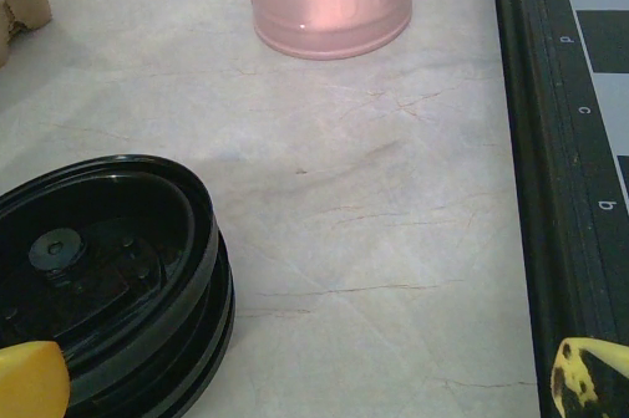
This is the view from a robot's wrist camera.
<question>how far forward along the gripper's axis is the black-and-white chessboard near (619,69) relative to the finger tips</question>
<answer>10.7 cm</answer>
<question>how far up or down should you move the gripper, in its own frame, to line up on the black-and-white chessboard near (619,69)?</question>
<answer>3.2 cm up</answer>
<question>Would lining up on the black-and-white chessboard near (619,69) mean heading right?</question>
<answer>Yes</answer>
